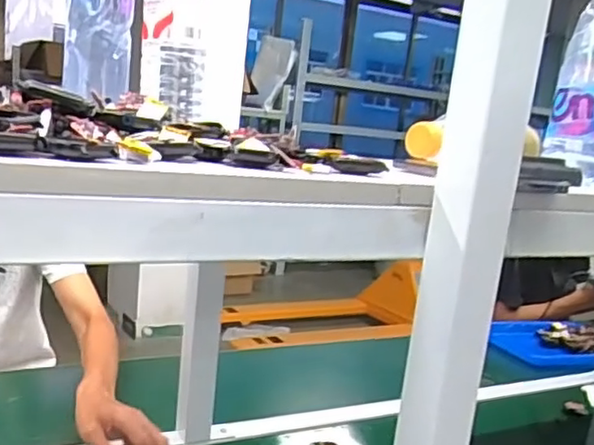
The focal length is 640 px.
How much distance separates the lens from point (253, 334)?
287.3 cm

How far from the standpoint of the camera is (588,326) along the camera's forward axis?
152.2cm

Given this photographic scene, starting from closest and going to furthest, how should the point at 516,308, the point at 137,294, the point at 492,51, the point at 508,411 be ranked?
the point at 492,51
the point at 516,308
the point at 508,411
the point at 137,294

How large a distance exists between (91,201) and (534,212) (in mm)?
358

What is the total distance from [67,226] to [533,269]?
1473 millimetres

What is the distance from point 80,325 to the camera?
1004mm

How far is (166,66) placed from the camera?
0.64m

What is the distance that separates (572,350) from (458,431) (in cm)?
102.9

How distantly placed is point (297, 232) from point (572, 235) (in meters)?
0.28

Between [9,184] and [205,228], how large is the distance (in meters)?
0.12

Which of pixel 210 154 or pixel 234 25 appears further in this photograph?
pixel 234 25

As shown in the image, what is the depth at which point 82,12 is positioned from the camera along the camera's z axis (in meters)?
0.58

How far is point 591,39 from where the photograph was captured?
0.71 m

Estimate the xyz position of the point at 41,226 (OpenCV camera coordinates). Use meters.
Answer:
(-0.140, 0.002, 0.341)

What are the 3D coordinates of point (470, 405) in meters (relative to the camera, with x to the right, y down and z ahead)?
(0.127, 0.136, 0.479)

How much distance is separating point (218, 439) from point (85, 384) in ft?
0.66

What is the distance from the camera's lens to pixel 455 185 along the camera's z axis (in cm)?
45.9

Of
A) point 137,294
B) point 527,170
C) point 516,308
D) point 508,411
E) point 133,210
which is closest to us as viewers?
point 133,210

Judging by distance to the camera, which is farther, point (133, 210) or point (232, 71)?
point (232, 71)

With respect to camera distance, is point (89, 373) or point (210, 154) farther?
point (89, 373)

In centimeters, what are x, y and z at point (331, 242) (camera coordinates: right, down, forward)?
(2.2, 1.4, 43.9)

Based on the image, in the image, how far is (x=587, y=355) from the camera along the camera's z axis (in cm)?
134.3

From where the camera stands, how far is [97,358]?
0.90 m
